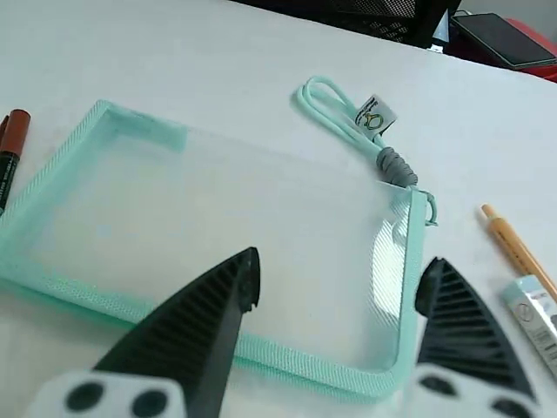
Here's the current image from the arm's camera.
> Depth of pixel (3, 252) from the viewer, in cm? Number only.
19.8
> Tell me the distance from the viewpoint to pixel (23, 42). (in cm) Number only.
31.7
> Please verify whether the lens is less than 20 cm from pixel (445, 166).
Nope
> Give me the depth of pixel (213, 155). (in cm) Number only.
27.4
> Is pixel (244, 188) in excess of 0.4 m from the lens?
Nope
